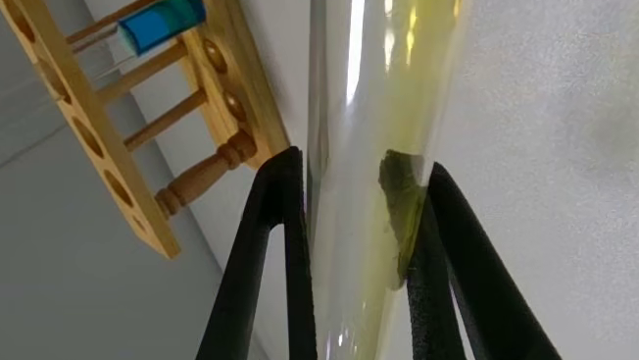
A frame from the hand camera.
**How far is the surface at column 494, row 171 from me, looking through this camera? A rough figure will do.**
9 inches

**Checking: how far is the surface at column 216, row 105 from my camera right now? A rough figure will do.**
14 inches

**What depth would a depth sensor at the camera report for the surface at column 495, row 282? A rough figure will do.**
4 inches

**Depth of the surface at column 164, row 241 from the viewer? A rough figure will do.**
12 inches

